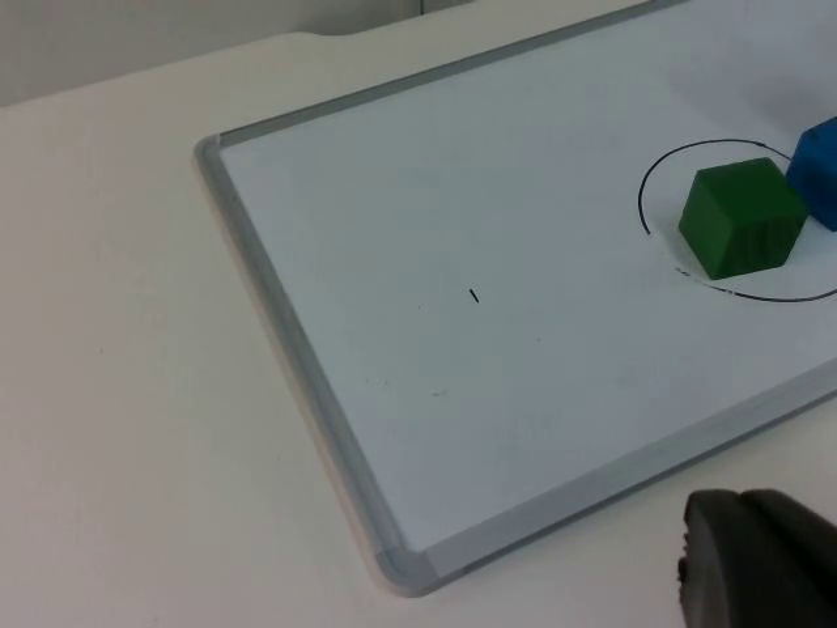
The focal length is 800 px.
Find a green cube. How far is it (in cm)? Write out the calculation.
Position in the image: (742, 221)
Edge pixels: (732, 164), (754, 271)
Size in pixels = √((754 − 732)² + (271 − 164)²) = 109 px
Actual size ≈ 6.9 cm
Depth = focal length × actual size / size in pixels = 800 × 6.9 / 109 = 50.6 cm
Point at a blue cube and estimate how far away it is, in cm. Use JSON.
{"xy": [812, 175], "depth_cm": 51.0}
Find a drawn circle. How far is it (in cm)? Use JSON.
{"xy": [818, 238], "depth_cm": 53.0}
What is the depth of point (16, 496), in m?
0.43
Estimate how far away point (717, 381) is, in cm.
46.2
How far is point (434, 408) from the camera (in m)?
0.46
